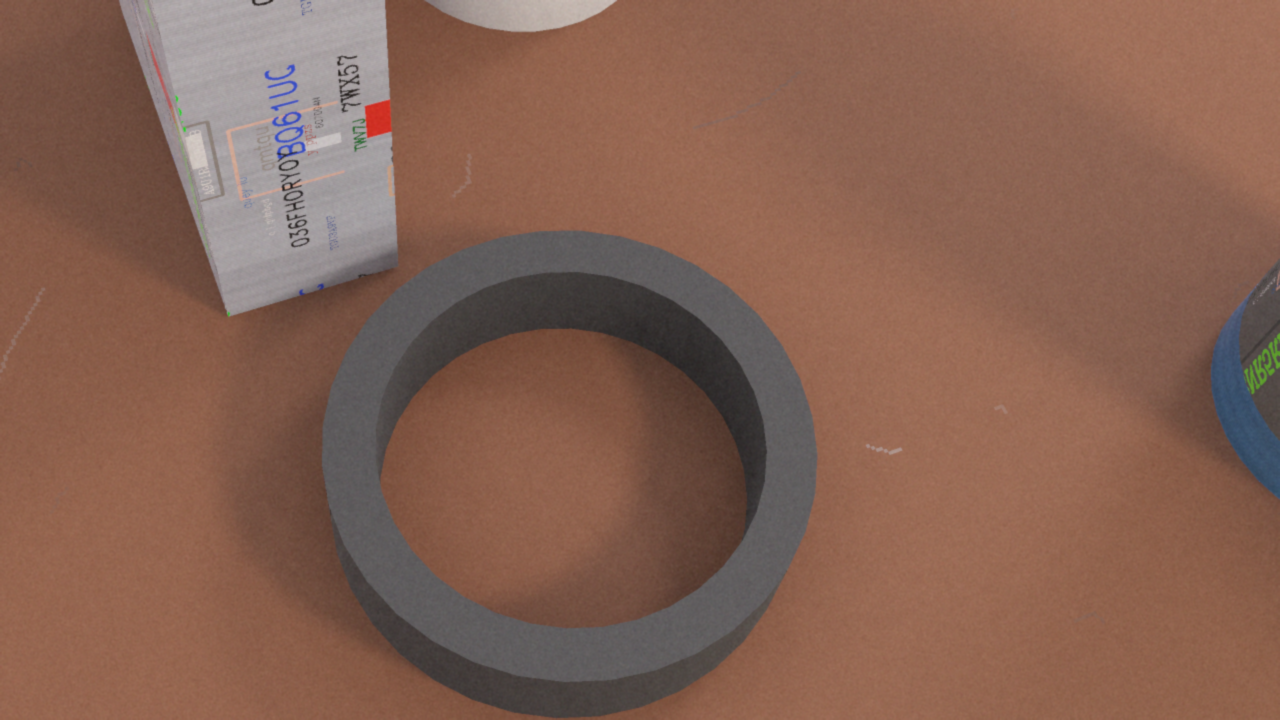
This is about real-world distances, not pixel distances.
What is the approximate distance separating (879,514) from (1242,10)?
0.587 feet

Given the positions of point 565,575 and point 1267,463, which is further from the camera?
point 1267,463

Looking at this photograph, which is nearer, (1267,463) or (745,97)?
(1267,463)

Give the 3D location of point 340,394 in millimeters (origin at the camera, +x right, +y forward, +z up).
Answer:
(-58, 314, -7)

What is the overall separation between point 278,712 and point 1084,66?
0.25 meters

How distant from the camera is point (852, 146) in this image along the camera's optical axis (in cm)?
38.5

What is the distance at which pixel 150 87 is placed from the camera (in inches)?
14.23

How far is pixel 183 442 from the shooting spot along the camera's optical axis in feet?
1.09

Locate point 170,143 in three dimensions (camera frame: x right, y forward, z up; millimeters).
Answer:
(-102, 353, 47)

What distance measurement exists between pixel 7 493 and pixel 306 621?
6.6 centimetres

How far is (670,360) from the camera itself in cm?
35.2

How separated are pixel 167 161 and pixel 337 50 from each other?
0.10 metres

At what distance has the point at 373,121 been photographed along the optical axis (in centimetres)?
30.7

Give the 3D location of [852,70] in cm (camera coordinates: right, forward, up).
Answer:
(5.2, 39.6, 7.1)

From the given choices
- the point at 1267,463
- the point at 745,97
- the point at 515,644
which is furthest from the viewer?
the point at 745,97

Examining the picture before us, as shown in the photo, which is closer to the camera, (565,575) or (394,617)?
(394,617)

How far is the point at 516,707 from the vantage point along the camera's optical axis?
31.0 centimetres

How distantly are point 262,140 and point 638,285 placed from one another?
81mm

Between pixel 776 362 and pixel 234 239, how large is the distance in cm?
11.1

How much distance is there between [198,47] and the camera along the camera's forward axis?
270mm

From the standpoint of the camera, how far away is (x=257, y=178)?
30.8 cm

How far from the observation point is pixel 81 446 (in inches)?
12.97

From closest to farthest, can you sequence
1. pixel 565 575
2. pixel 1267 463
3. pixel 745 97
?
pixel 565 575 → pixel 1267 463 → pixel 745 97
